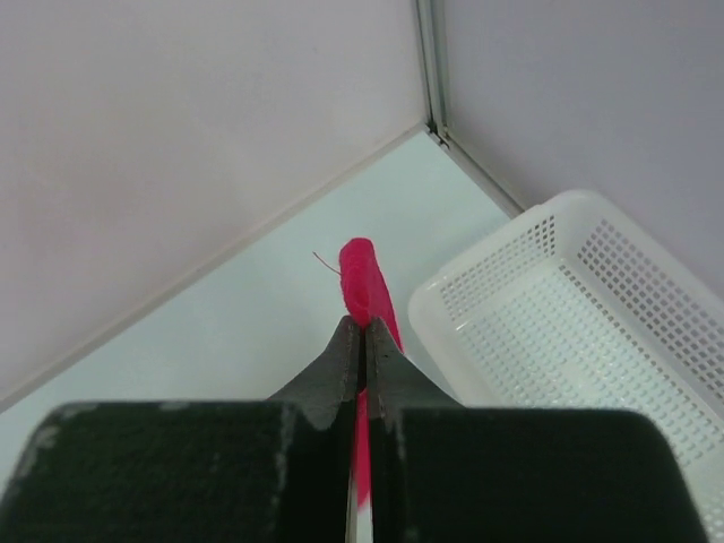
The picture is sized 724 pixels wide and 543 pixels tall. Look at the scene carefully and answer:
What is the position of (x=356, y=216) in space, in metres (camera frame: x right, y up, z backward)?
(-0.016, 0.090, -0.688)

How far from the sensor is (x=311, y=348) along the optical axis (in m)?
0.617

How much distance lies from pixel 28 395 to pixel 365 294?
789 millimetres

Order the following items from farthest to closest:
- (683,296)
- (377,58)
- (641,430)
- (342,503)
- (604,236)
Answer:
(377,58) → (604,236) → (683,296) → (342,503) → (641,430)

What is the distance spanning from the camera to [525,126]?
0.545m

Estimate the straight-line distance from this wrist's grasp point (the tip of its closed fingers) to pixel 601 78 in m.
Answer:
0.378

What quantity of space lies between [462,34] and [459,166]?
0.193m

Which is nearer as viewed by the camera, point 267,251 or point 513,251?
point 513,251

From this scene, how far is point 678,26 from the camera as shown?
30.7 centimetres

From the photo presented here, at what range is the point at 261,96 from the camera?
54.7 cm

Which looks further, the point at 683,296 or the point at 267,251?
the point at 267,251

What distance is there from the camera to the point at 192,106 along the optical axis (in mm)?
508

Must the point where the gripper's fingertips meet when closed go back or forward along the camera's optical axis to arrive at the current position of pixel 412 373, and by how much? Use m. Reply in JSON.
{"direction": "back", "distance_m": 0.055}

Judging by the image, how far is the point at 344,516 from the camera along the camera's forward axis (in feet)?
0.227

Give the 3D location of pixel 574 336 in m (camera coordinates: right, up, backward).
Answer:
(0.255, -0.076, -0.543)

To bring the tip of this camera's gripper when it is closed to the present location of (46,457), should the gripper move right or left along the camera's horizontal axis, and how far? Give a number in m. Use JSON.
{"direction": "left", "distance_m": 0.022}

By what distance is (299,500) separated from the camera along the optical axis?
4.4 centimetres

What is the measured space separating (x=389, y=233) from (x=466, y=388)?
0.250 meters

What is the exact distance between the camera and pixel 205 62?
0.477m

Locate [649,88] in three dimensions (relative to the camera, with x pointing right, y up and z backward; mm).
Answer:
(231, 152, -357)

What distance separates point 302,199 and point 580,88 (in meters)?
0.434

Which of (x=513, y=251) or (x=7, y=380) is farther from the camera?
(x=7, y=380)

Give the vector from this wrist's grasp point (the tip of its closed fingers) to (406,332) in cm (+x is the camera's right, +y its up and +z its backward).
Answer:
(5.4, -6.0, -44.6)

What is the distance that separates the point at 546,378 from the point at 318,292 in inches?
12.88

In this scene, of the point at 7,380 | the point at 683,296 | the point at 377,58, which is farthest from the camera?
the point at 7,380

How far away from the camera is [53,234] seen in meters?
0.533

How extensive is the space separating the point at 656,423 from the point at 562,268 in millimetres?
207
